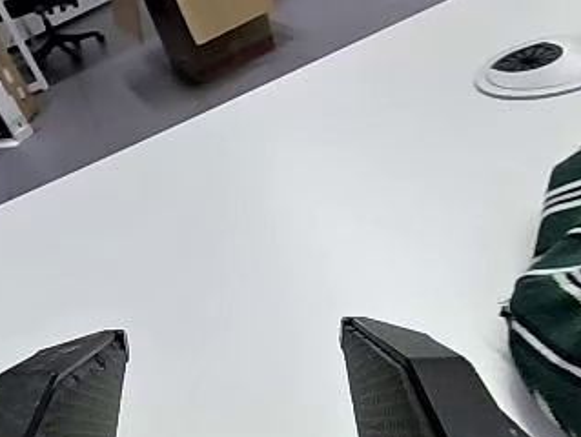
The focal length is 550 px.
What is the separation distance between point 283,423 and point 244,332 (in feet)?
0.190

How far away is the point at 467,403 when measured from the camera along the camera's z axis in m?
0.067

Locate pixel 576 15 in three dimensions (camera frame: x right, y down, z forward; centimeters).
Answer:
(18.0, -12.6, 42.5)

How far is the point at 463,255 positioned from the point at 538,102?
13.4 centimetres

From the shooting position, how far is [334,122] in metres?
0.404

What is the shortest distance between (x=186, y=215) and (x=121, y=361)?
26.5 cm

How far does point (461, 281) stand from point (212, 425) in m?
0.123

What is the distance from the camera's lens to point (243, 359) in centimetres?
23.7

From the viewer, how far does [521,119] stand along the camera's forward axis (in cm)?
34.8

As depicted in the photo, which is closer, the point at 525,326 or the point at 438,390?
the point at 438,390

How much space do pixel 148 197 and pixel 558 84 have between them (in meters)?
0.253

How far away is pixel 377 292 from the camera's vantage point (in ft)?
0.847

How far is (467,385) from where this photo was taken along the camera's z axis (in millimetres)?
71

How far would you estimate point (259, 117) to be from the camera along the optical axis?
0.445 m

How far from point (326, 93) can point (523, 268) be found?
23.9 cm

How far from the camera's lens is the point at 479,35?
0.446 metres

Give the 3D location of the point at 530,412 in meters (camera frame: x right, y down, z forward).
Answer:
(0.077, 0.063, 0.188)

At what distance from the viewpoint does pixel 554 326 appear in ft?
0.618

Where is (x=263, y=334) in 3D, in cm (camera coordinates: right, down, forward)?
(-1.2, 5.2, 24.9)
